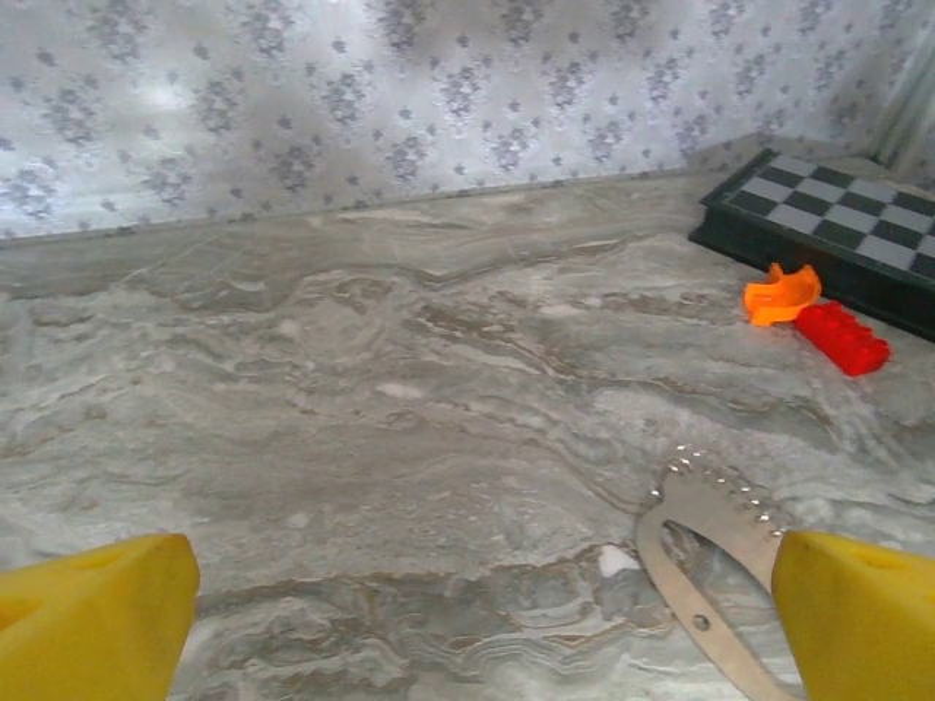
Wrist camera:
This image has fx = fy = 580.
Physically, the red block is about 6.6 centimeters in length.
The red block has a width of 3.4 centimeters.
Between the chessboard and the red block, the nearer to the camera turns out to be the red block.
